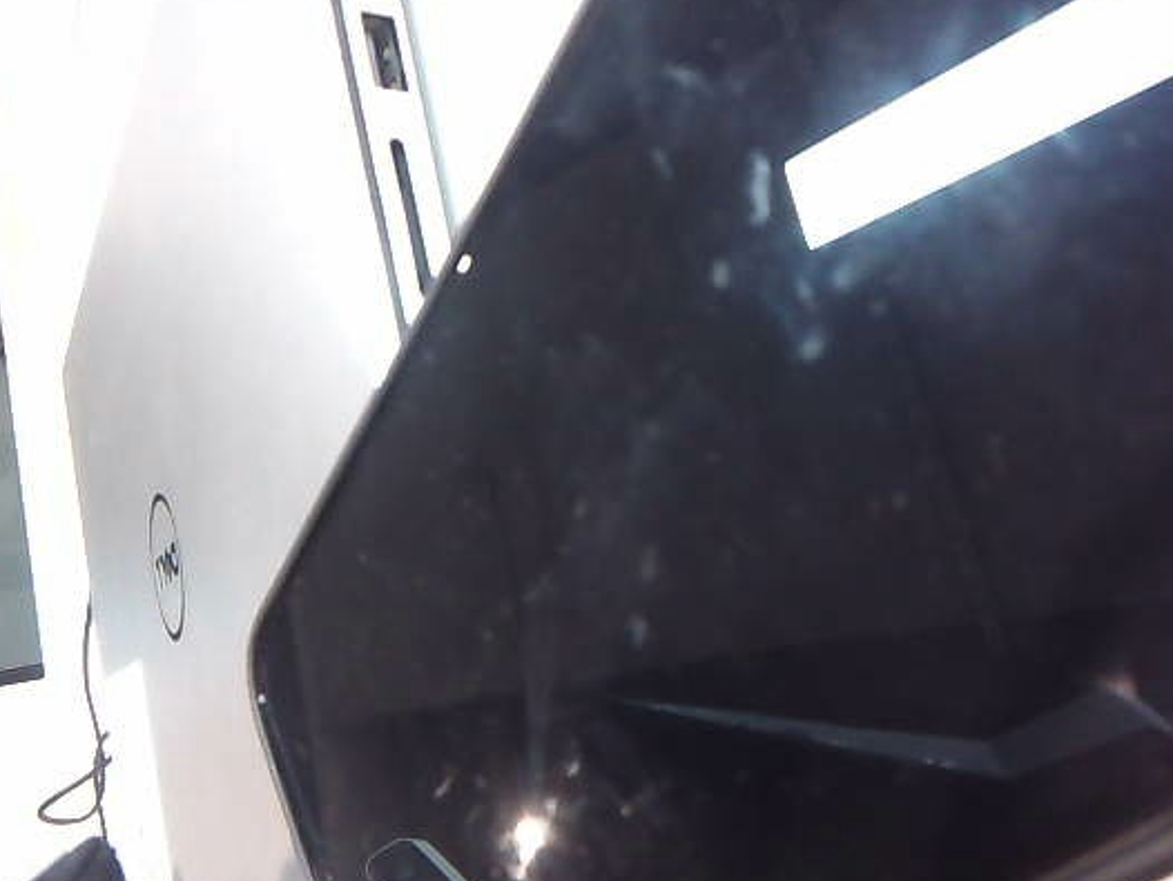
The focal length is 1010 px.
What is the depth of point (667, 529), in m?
0.089
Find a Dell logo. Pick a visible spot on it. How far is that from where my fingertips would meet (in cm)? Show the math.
Where the fingertips would meet: pixel (471, 875), depth ≈ 9.6 cm
Dell logo: pixel (163, 549), depth ≈ 27.9 cm
Forward = object depth − fingertip depth = 27.9 − 9.6 = 18.3 cm
Right of the fingertips ≈ -10.1 cm
Down from the fingertips ≈ -1.8 cm
Straight-line distance = √(forward² + right² + down²) = √(18.3² + (-10.1)² + (-1.8)²) = 21.0 cm
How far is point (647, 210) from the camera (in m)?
0.089
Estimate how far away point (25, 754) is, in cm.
255.9
